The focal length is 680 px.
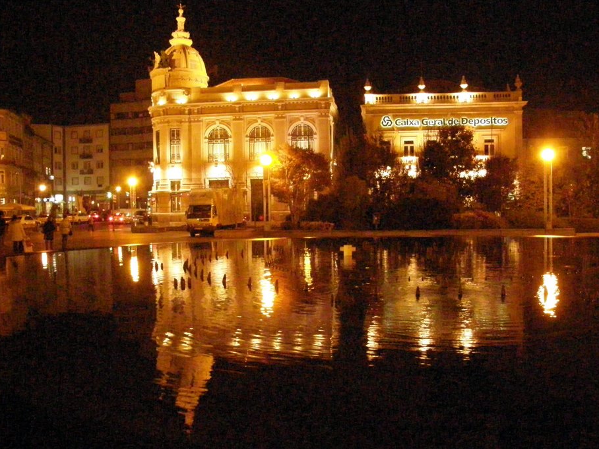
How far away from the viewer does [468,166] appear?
167ft

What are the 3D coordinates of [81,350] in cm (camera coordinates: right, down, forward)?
(-297, 172, 931)

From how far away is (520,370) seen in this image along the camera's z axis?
796cm

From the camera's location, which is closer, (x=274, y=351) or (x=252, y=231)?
(x=274, y=351)

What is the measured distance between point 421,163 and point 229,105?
869 inches

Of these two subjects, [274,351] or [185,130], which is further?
[185,130]

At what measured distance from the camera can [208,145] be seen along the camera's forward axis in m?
66.6

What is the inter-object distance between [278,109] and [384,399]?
58948mm

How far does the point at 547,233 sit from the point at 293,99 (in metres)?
31.3

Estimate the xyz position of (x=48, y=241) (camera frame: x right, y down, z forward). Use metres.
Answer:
(-11.54, 0.79, 31.39)

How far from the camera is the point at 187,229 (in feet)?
142

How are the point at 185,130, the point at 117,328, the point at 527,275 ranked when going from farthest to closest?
1. the point at 185,130
2. the point at 527,275
3. the point at 117,328

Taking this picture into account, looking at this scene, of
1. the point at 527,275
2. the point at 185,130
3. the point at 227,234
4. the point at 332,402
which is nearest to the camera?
the point at 332,402

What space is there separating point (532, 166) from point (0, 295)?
44784 millimetres

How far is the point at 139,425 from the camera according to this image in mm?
6181

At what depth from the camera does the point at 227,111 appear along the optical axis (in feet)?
215

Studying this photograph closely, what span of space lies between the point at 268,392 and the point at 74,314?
20.7ft

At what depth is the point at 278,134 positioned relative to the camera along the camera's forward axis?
2532 inches

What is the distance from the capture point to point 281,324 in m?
10.9

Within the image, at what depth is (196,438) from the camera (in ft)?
19.2

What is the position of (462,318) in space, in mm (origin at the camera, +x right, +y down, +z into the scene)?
(2704, 1568, 11341)

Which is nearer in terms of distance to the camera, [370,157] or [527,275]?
[527,275]

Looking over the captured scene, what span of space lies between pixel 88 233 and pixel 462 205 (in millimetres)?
26046
